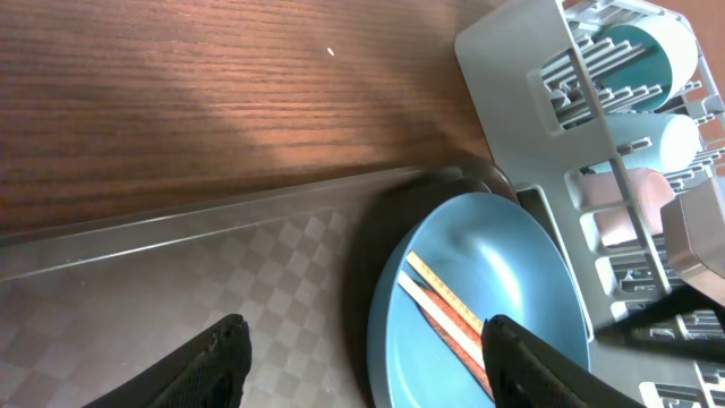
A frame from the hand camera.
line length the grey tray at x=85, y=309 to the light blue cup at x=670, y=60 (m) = 0.569
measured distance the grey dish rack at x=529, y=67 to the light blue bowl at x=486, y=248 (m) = 0.163
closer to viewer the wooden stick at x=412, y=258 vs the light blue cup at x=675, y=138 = wooden stick
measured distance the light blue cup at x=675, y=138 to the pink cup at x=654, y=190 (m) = 0.106
